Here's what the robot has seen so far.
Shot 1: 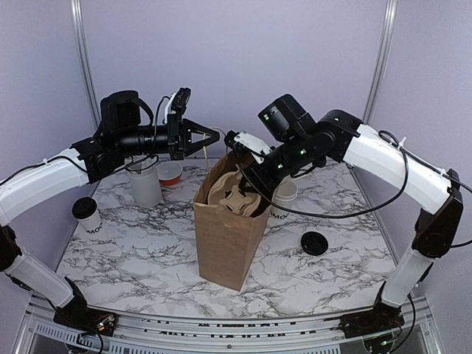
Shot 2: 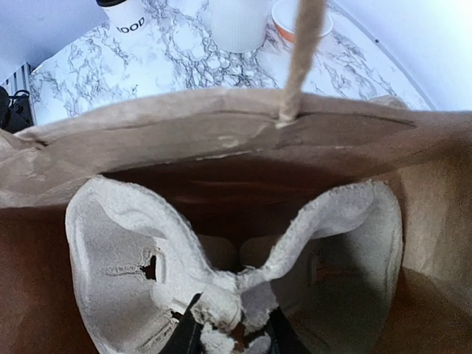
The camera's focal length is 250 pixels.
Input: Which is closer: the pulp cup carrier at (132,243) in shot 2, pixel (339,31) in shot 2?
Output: The pulp cup carrier at (132,243) in shot 2.
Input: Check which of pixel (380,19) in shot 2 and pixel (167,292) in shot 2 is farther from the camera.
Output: Pixel (380,19) in shot 2.
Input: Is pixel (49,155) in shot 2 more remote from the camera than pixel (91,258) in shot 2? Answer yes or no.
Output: No.
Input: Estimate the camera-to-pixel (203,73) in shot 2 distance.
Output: Approx. 427 mm.
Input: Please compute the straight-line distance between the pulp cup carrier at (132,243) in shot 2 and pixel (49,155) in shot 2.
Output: Approx. 62 mm.
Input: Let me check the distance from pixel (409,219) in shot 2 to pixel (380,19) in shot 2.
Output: Approx. 546 mm.
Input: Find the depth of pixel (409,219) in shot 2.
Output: Approx. 104 mm.
